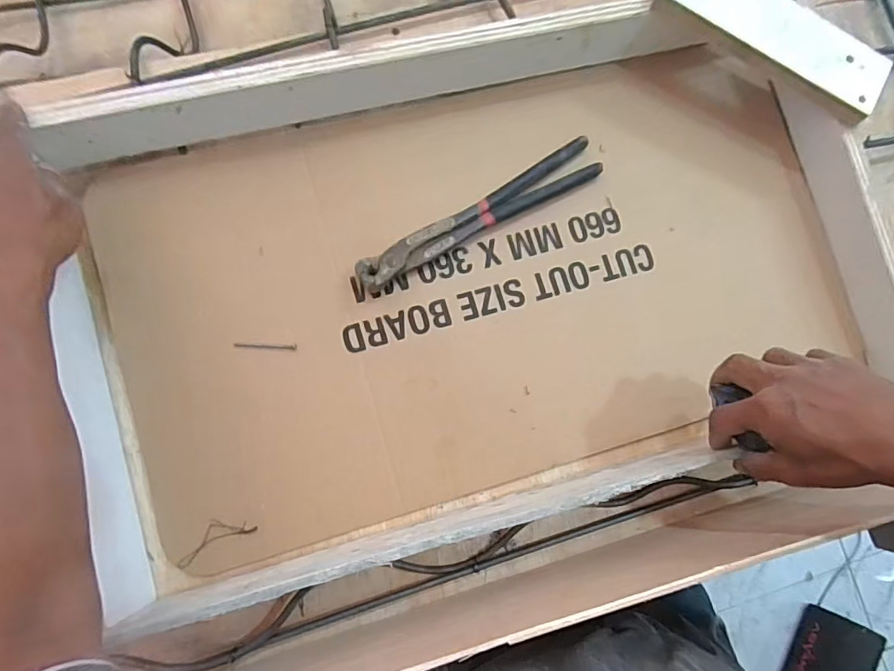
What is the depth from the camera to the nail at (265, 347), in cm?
44.4
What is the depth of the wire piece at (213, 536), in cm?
41.6
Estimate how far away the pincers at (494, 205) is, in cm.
46.4
